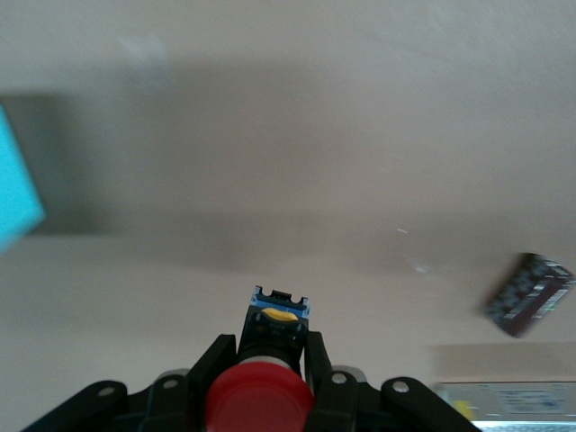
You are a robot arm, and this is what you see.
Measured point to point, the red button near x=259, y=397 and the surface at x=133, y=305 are 9.0 in apart.
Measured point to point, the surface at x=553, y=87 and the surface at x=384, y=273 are 6.4 in apart.
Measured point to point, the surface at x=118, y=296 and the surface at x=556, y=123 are 14.0 in apart.
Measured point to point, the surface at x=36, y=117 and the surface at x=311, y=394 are 10.0 in apart.
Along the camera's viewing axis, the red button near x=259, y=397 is 4.7 in out.
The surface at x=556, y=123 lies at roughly 8.6 in from the camera.
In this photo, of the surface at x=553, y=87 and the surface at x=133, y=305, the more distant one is the surface at x=133, y=305.
